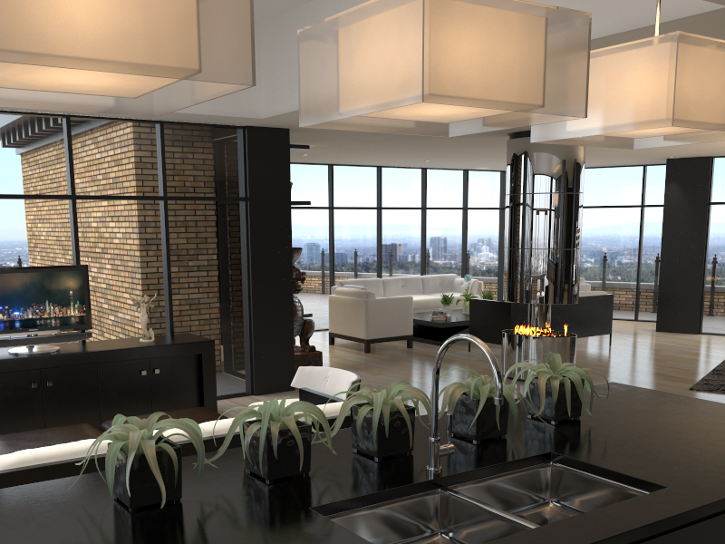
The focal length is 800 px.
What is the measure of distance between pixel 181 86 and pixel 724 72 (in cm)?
160

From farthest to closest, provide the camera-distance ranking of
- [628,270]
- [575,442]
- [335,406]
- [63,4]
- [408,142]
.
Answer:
[628,270]
[408,142]
[335,406]
[575,442]
[63,4]

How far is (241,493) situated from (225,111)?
577 cm

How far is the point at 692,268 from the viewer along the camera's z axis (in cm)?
1275

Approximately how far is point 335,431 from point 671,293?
1167 cm

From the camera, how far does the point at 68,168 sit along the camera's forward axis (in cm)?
726

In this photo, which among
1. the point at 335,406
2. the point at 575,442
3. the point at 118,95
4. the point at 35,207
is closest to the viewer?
the point at 118,95

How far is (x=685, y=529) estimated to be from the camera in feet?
6.39

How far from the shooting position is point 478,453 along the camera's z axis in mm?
2456

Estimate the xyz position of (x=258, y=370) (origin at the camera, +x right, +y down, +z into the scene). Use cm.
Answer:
(-109, 103, 832)

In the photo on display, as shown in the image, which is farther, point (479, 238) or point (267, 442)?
point (479, 238)

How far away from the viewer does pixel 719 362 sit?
10.2 metres

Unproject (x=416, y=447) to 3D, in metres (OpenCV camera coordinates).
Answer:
(0.17, 0.56, 2.53)

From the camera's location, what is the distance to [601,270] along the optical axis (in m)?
14.9

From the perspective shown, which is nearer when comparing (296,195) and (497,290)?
(296,195)

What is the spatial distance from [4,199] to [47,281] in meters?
0.87

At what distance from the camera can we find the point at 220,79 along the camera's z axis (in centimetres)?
156

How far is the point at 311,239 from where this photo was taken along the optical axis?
1336cm

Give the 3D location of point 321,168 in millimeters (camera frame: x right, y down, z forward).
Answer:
(-678, -1676, 13410)

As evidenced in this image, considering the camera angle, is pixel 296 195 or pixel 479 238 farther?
pixel 479 238

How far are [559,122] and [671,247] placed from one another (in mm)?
11083

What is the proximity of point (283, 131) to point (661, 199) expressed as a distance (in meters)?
8.38

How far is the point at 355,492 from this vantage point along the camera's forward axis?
6.86 feet
